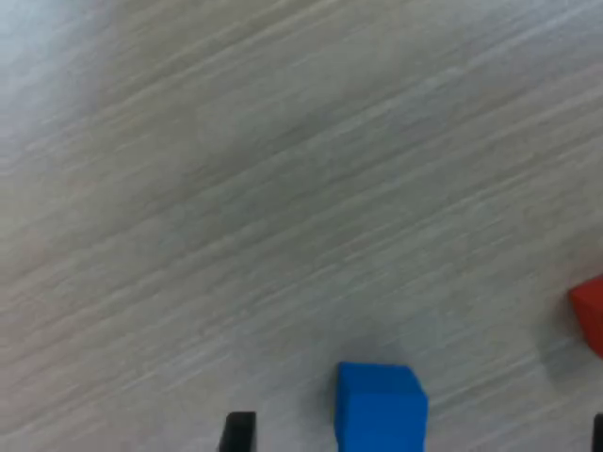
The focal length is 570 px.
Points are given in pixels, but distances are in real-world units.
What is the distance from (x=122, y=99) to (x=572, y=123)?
0.484 ft

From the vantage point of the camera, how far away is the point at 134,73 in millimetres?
184

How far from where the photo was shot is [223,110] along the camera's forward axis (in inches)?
7.37

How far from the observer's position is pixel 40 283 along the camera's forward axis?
7.61 inches

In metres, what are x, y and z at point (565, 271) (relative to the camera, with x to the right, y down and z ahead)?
(0.092, 0.015, 0.202)

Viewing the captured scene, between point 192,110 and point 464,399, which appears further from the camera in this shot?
point 464,399

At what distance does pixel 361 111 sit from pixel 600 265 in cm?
9.9

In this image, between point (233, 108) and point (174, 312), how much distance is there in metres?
0.072

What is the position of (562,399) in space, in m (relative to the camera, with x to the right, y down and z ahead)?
(0.095, 0.062, 0.210)

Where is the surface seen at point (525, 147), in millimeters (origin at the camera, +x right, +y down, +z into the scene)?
(75, -27, 194)

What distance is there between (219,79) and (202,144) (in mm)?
21

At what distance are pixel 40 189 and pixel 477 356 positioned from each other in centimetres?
15.9

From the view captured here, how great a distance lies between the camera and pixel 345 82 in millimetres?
188

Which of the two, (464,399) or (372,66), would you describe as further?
(464,399)

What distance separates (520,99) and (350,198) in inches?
2.53

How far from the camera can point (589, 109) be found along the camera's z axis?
0.634 feet

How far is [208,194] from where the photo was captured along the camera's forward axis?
0.191 m

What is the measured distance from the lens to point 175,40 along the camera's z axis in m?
0.183

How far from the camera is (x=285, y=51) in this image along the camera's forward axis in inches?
7.29

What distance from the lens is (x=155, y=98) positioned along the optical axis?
0.185 m
